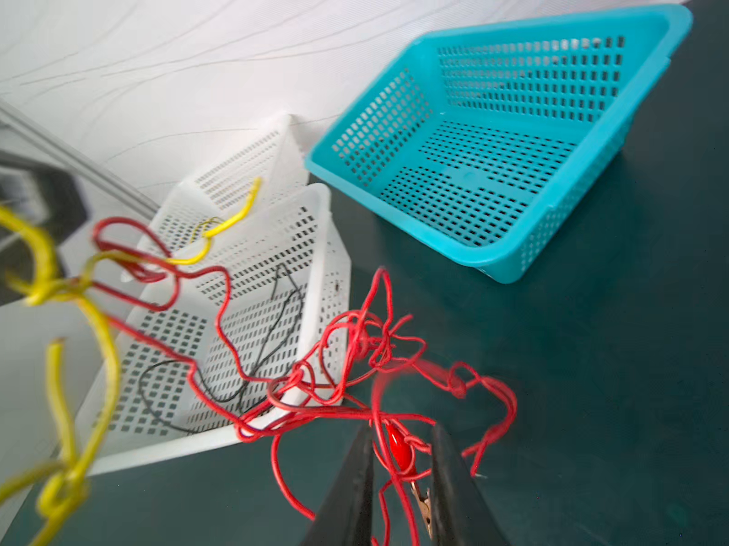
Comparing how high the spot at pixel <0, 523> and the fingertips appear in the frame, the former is lower.
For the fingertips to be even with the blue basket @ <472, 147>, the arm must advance 0.405 metres.
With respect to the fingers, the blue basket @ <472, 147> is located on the right.
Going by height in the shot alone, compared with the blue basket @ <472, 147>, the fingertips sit lower.
